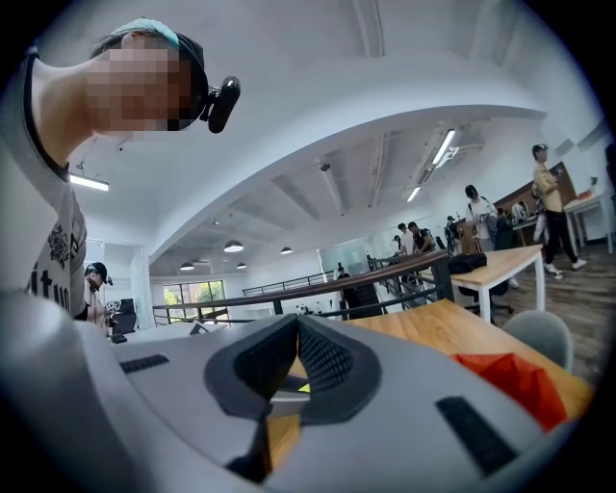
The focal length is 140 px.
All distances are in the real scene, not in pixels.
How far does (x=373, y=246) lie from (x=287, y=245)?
368.2 centimetres

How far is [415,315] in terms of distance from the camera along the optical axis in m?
0.556

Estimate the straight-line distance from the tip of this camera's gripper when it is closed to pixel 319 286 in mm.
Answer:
961

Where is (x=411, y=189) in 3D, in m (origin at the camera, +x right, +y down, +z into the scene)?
(4.113, -2.068, 4.418)

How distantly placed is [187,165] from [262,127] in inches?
63.90

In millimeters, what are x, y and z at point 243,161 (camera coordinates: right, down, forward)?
(-624, -918, 1406)

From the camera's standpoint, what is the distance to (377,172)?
3.472m

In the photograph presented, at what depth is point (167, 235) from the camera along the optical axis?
2048mm

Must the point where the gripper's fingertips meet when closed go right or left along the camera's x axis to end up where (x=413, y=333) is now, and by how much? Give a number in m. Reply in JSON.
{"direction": "right", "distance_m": 0.442}

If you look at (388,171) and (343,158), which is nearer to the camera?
(343,158)

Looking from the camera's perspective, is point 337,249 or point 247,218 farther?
point 337,249

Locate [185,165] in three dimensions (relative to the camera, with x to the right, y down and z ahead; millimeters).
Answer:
(-2011, -1404, 1966)

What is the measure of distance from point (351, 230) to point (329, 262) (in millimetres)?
1625

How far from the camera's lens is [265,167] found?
1.260 metres

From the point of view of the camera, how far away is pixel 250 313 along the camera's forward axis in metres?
6.334

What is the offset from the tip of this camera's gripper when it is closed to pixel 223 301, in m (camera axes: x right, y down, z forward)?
(-0.813, 0.558, 1.299)

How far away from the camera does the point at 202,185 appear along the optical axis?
169.3 cm

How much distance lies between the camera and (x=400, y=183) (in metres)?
4.297

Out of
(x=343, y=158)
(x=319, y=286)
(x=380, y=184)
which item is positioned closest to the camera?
(x=319, y=286)

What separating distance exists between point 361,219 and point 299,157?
522.1cm

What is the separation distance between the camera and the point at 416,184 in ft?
12.930

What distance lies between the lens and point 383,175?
3.806 m

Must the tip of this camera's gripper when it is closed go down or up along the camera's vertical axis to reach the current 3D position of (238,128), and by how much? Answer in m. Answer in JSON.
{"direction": "up", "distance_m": 1.567}

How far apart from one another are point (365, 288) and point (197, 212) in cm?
563.7

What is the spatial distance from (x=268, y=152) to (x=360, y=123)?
87.8 centimetres

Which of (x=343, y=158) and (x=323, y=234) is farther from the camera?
(x=323, y=234)

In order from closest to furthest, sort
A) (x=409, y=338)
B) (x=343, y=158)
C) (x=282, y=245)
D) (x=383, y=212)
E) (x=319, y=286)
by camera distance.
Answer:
(x=409, y=338), (x=319, y=286), (x=343, y=158), (x=383, y=212), (x=282, y=245)
